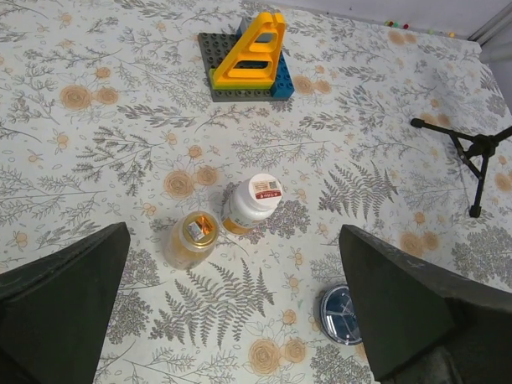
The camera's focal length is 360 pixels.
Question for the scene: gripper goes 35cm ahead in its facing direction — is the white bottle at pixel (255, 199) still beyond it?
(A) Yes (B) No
(B)

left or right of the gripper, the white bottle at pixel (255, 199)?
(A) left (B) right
(B)

